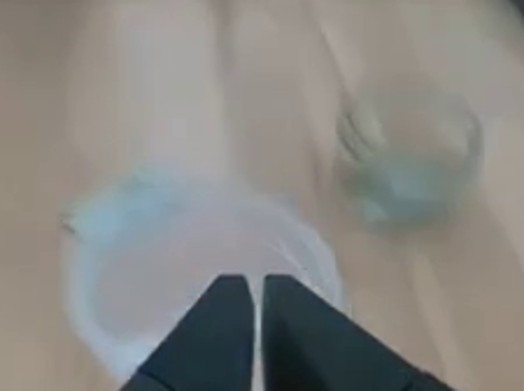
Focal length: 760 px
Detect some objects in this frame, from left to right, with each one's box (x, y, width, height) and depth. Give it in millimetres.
- clear plastic lid: [68, 175, 274, 207], 334 mm
- clear glass jar: [338, 74, 144, 152], 387 mm

